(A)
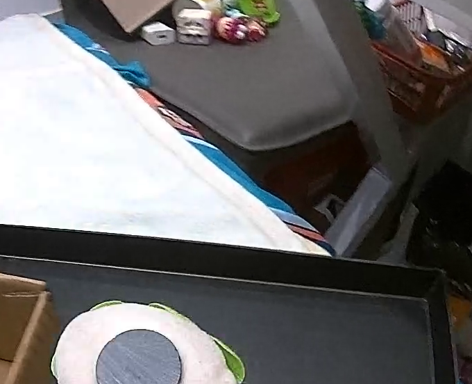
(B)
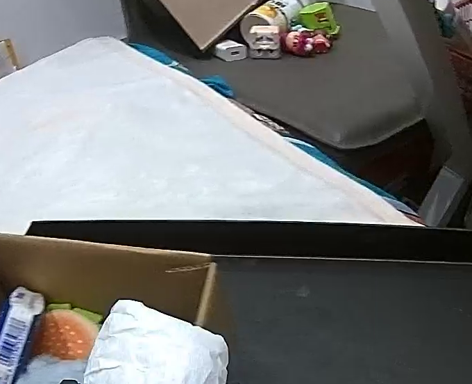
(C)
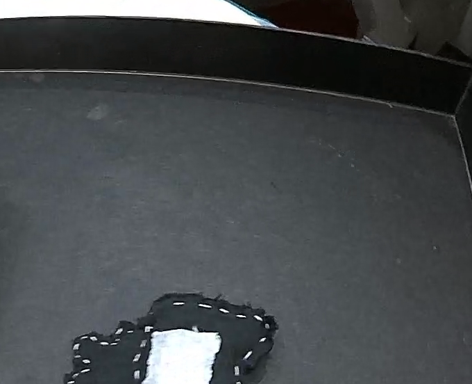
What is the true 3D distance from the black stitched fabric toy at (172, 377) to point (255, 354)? Approximately 27 mm
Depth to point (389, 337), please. Approximately 172 mm
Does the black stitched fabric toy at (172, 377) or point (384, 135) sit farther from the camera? Point (384, 135)
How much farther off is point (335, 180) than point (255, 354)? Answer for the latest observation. Approximately 63 mm
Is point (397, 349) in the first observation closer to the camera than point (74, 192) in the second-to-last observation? Yep
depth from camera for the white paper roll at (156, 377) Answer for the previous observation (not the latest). Approximately 116 mm
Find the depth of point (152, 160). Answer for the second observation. Approximately 479 mm
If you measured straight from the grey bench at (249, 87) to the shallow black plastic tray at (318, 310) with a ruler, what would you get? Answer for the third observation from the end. Approximately 322 mm
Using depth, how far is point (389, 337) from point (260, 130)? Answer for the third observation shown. Approximately 106 mm
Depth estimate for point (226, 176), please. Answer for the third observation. Approximately 212 mm
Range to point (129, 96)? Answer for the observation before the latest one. Approximately 581 mm
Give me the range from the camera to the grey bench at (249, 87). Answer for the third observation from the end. Approximately 585 mm
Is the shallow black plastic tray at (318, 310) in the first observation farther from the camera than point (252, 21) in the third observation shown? Yep
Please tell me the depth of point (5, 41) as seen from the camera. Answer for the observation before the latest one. Approximately 1366 mm
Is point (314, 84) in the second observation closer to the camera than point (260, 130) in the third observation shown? Nope
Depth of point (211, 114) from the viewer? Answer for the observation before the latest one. Approximately 526 mm
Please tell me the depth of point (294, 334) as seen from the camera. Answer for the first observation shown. Approximately 317 mm
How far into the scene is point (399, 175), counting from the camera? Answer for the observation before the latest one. Approximately 723 mm
